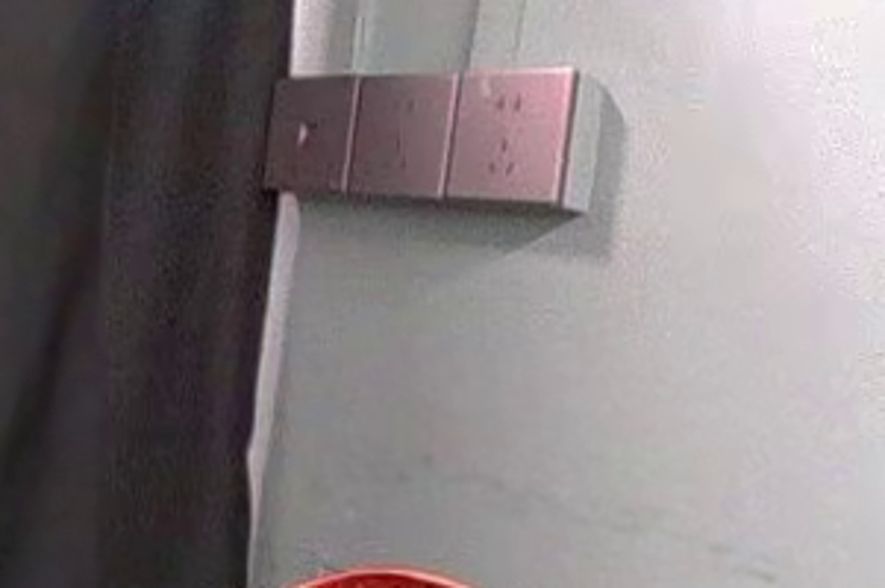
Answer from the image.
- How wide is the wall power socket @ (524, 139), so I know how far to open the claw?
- 8.5 centimeters
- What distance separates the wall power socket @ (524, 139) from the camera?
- 73.3 centimeters
